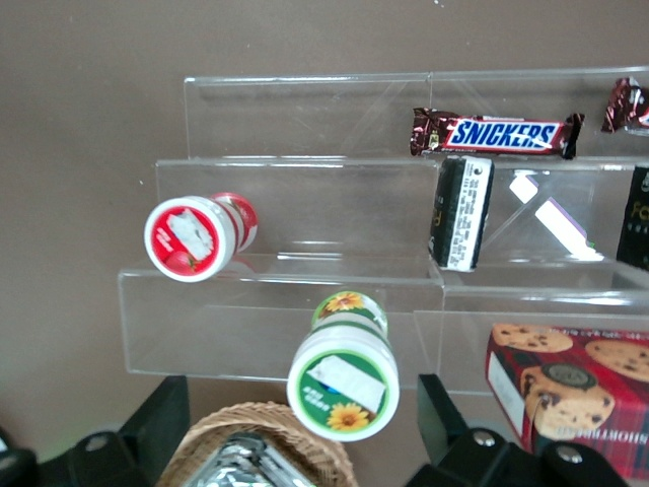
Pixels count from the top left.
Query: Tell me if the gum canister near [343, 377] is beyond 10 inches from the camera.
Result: Nope
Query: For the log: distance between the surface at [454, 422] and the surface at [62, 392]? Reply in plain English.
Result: The distance of the surface at [454, 422] from the surface at [62, 392] is about 21.0 inches.
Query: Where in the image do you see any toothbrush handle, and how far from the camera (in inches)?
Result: I can't find the toothbrush handle in this picture.
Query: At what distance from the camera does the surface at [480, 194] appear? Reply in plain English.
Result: The surface at [480, 194] has a depth from the camera of 9.9 inches.
